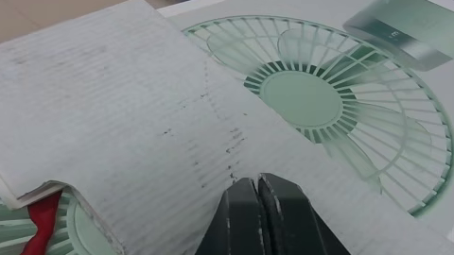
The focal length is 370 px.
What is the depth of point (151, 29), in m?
0.15
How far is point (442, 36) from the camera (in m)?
0.18
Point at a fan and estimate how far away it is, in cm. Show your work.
Location: (337, 88)
Edges: (244, 16), (450, 174)
Apparent size = √((450 - 244)² + (174 - 16)²) = 260 px
Real size ≈ 10.4 cm
Depth = focal length · real size / apparent size = 370 · 10.4 / 260 = 14.8 cm
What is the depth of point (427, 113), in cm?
14.1
